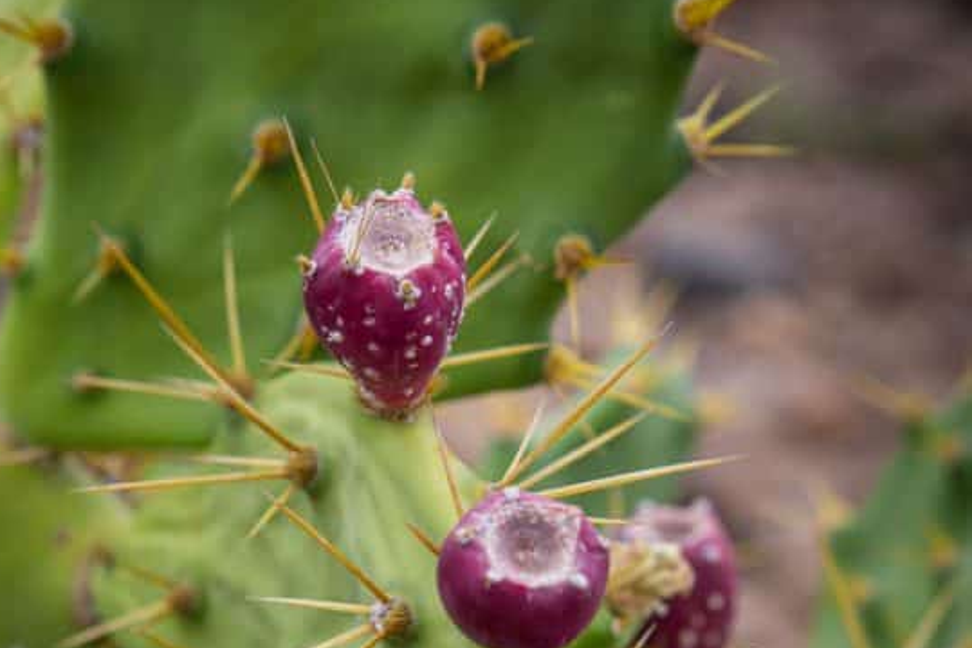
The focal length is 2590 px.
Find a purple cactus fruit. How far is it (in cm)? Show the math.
Position in the image: (386, 296)
Edges: (381, 190), (390, 419)
Size in the image = √((390 − 381)² + (419 − 190)²) = 229 px
True size ≈ 4.0 cm
Depth = focal length × true size / size in the image = 2590 × 4.0 / 229 = 45.2 cm
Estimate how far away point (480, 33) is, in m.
0.550
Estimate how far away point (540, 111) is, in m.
0.564
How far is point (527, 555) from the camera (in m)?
0.423
